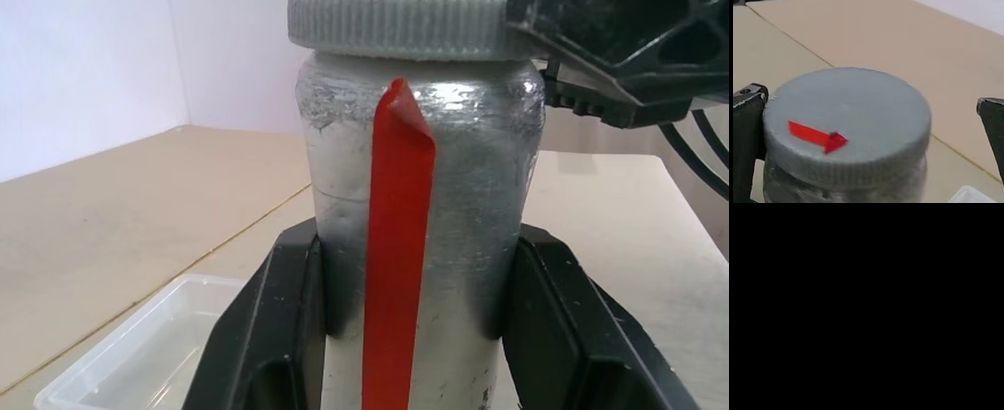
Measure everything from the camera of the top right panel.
The real width of the lid located at x=847, y=122 is roughly 0.045 metres.
The lid located at x=847, y=122 appears at a camera distance of 0.096 metres.
